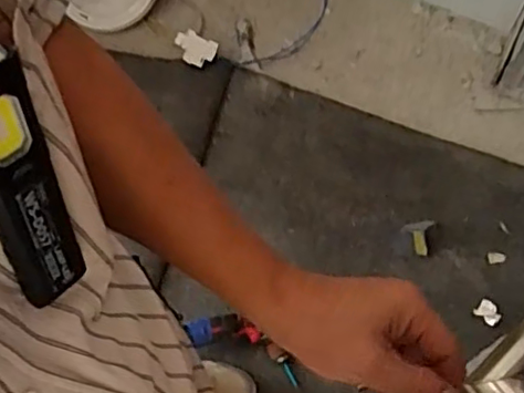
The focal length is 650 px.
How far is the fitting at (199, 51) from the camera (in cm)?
145.2
